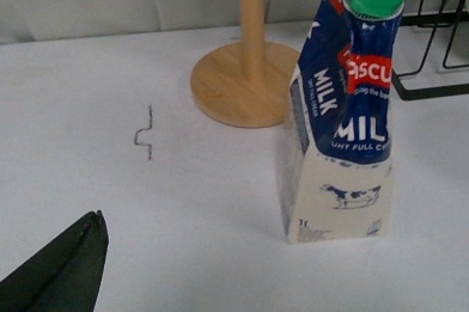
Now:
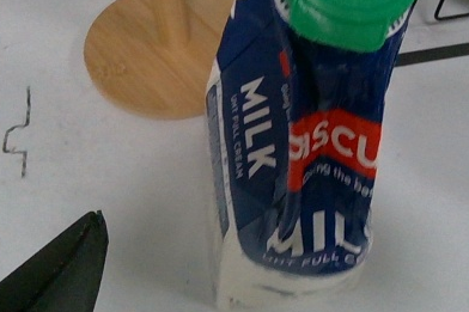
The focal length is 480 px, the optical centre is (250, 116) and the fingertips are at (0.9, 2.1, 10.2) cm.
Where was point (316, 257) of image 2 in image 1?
[360, 145]
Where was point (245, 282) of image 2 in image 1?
[316, 183]
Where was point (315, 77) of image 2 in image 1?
[360, 36]
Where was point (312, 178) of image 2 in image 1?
[359, 94]
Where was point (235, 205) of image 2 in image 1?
[313, 130]
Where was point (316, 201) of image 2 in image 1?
[361, 110]
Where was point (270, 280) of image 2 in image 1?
[332, 174]
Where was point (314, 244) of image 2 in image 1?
[359, 135]
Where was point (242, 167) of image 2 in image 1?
[317, 112]
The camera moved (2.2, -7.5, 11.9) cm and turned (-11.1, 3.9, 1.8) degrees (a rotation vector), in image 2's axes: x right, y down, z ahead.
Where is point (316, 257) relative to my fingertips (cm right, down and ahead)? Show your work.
Match in image 1: (360, 145)
Lens distortion: small
Corrected for the turn = (360, 145) rotated by (11.1, -3.9, -1.8) degrees = (326, 49)
Parallax in y = 49 - 257 = -208 px
Pixels from centre = 49 - 116 = -67 px
Depth = (focal length * move down - pixels from centre * move ahead) / parallax = (480 * (-7.5) - (-67) * 11.9) / (-208) = (-3600 - (-797.3)) / (-208) = -2802.7 / (-208) = 13.5 cm
Right of the camera = (x - centre x) * depth / focal length = (316 - 250) * 13.5 / 480 = 1.9 cm
Down from the camera = (y - centre y) * depth / focal length = (257 - 116) * 13.5 / 480 = 4.0 cm
Offset = (right, down, depth) - fingertips = (1.9, 4.0, 13.5) - (0.9, 2.1, 10.2) = (1.0, 1.9, 3.3) cm
Is that point where the fingertips would close? no
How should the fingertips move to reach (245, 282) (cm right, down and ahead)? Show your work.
Match in image 1: (316, 183)
Lens distortion: small
Corrected for the turn = (316, 183) rotated by (11.1, -3.9, -1.8) degrees = (283, 88)
Parallax in y = 88 - 282 = -194 px
Pixels from centre = 88 - 116 = -28 px
Depth = (focal length * move down - pixels from centre * move ahead) / parallax = (480 * (-7.5) - (-28) * 11.9) / (-194) = (-3600 - (-333.2)) / (-194) = -3266.8 / (-194) = 16.8 cm
Right of the camera = (x - centre x) * depth / focal length = (245 - 250) * 16.8 / 480 = -0.2 cm
Down from the camera = (y - centre y) * depth / focal length = (282 - 116) * 16.8 / 480 = 5.8 cm
Offset = (right, down, depth) - fingertips = (-0.2, 5.8, 16.8) - (0.9, 2.1, 10.2) = (-1.1, 3.7, 6.6) cm
Is that point where the fingertips would close? no
